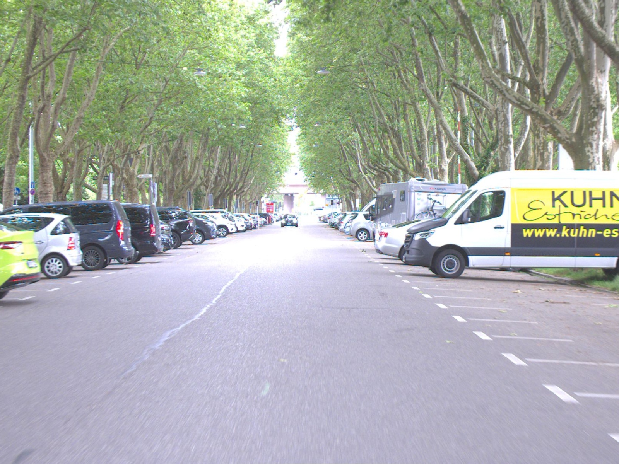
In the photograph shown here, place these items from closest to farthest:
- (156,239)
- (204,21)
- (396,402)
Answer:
(396,402) → (156,239) → (204,21)

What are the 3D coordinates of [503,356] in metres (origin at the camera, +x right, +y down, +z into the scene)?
(2.03, 1.29, 13.84)

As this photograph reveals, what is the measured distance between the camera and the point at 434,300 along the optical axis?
864 inches

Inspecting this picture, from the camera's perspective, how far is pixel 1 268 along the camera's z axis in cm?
2125

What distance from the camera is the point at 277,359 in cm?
1331

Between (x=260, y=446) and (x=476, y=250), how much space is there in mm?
23027

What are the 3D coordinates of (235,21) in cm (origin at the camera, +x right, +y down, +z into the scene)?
(-414, -1175, 7449)

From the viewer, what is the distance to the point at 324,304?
20408 millimetres

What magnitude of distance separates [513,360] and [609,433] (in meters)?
4.23

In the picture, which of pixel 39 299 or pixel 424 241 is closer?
pixel 39 299

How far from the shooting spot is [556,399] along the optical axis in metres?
10.7

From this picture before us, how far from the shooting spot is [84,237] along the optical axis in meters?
31.5

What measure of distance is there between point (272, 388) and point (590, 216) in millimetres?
21001

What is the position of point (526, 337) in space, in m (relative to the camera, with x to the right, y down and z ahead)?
(2.62, 1.27, 16.02)

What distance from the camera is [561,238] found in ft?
101

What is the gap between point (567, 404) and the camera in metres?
10.5

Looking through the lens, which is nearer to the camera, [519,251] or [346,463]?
[346,463]

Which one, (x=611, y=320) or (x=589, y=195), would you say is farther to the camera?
(x=589, y=195)

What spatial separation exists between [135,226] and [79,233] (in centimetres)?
504

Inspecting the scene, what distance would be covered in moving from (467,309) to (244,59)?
5587 centimetres

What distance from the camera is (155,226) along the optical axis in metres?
41.3

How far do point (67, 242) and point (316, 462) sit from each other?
24.0 metres

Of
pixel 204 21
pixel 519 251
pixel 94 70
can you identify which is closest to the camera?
pixel 519 251
